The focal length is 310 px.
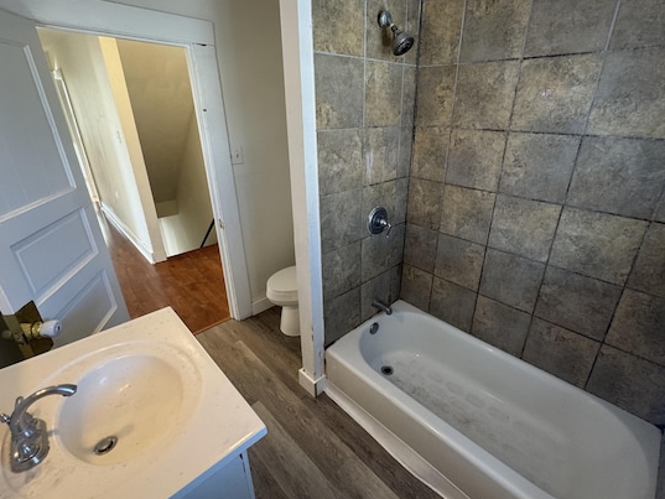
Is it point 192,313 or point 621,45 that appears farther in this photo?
point 192,313

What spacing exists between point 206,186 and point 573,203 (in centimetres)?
356

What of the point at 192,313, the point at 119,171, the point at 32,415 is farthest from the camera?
the point at 119,171

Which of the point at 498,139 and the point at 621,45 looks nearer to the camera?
the point at 621,45

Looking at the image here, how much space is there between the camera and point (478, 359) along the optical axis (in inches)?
68.3

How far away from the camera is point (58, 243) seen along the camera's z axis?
1.41 metres

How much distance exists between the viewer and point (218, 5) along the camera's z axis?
172 centimetres

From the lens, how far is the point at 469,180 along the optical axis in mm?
1519

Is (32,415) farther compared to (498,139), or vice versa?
(498,139)

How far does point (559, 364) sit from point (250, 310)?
6.68 ft

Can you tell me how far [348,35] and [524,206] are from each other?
1080mm

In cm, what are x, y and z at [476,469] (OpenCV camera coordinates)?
(55, 84, 115)

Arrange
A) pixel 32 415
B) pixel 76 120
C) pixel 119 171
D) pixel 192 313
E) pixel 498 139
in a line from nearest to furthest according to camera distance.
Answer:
pixel 32 415, pixel 498 139, pixel 192 313, pixel 119 171, pixel 76 120

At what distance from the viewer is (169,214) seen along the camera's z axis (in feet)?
14.2

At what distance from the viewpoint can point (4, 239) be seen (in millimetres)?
1107

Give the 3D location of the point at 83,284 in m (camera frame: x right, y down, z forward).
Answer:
(-1.17, 0.16, 1.56)

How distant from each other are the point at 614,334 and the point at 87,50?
4341 millimetres

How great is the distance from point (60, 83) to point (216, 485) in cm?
527

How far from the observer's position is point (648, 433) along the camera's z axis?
121 centimetres

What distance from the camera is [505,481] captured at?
1.08 m

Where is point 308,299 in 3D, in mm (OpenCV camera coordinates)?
(-109, 245, 1553)

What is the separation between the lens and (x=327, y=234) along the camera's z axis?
4.86 ft

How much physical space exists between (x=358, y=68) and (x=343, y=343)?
4.55 ft
